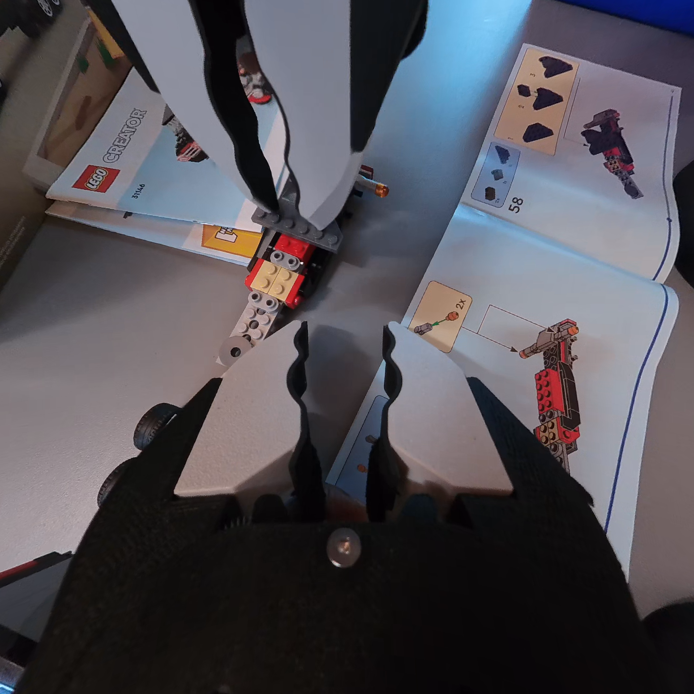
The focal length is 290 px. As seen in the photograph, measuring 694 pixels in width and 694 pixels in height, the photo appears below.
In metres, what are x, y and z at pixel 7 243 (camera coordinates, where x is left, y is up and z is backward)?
(0.181, 0.055, -0.155)

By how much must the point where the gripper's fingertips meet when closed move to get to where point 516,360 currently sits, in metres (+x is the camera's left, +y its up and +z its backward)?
(-0.090, -0.017, -0.009)

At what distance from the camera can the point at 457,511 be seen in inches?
2.45

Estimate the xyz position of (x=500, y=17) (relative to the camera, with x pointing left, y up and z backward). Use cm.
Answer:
(-13.1, 28.3, -25.0)

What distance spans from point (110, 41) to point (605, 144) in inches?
13.54

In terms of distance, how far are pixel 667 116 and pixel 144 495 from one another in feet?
1.24

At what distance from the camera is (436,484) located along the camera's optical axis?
64mm

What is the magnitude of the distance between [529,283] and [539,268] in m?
0.01

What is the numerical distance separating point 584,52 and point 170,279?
0.36 m

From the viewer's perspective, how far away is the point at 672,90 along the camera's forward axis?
0.23m

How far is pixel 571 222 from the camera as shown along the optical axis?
0.591 feet

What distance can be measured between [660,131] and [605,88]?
0.05 metres

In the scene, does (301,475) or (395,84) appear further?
(395,84)

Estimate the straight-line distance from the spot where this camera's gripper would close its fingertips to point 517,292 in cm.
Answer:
10.1

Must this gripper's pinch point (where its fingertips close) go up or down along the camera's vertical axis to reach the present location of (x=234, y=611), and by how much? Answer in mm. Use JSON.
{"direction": "down", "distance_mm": 48}

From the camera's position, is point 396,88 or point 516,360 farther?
point 396,88

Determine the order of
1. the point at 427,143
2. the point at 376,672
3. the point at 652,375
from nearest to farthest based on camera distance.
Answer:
the point at 376,672 < the point at 652,375 < the point at 427,143

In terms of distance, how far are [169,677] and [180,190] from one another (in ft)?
0.70

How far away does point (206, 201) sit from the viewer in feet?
0.58

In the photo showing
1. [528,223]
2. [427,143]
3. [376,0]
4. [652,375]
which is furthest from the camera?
[427,143]

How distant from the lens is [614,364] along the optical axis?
152 mm

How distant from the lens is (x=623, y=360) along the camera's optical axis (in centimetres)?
15.3

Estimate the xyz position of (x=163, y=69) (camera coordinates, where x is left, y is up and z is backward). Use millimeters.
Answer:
(55, 84, -88)

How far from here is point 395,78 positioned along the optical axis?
221mm

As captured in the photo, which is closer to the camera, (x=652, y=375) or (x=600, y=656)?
(x=600, y=656)

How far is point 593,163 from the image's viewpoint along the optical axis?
0.649 feet

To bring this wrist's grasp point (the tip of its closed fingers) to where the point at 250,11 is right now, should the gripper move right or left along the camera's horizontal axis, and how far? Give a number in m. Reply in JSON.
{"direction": "left", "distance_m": 0.021}
